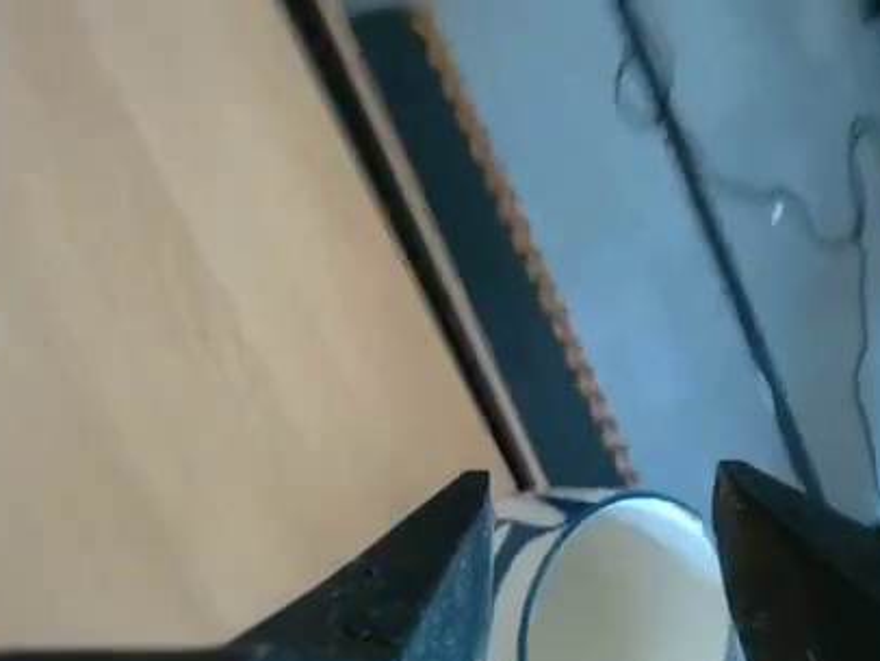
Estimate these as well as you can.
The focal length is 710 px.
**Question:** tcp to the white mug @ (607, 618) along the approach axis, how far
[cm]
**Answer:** 7.3 cm

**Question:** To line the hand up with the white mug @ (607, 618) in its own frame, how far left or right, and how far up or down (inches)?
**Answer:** 0.5 in to the right, 3.1 in down

